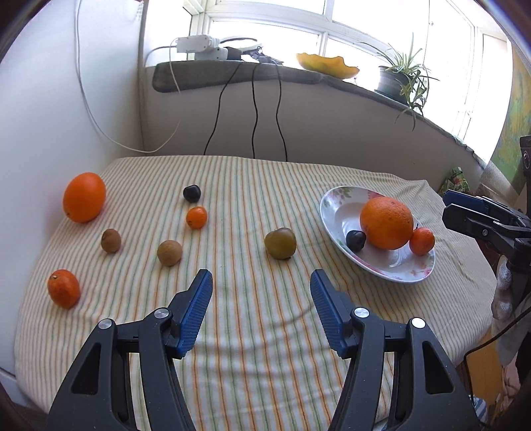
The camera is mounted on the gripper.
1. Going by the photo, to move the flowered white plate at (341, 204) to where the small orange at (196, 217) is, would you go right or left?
Left
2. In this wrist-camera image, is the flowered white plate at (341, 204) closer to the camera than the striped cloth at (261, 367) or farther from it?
Farther
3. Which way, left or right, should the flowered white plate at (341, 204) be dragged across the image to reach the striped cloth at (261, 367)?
Left
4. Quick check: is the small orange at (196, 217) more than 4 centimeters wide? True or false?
False
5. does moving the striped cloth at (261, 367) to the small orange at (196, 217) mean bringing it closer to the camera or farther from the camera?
Farther
